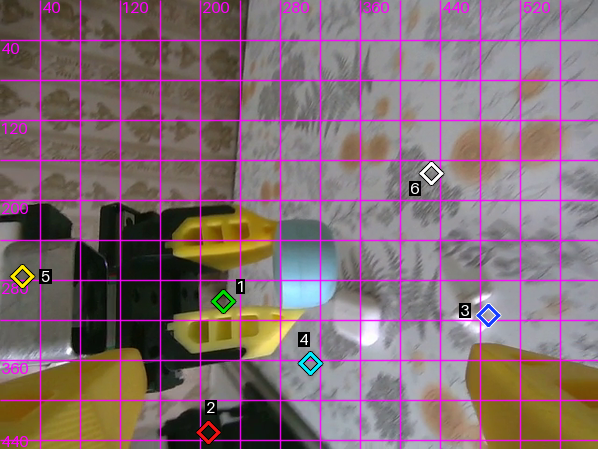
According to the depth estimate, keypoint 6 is 29 cm from the camera.
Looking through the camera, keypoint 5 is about 12 cm away.
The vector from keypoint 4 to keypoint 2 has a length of 16 cm.
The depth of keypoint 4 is 44 cm.
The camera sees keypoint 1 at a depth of 80 cm.
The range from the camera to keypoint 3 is 25 cm.
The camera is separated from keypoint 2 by 45 cm.
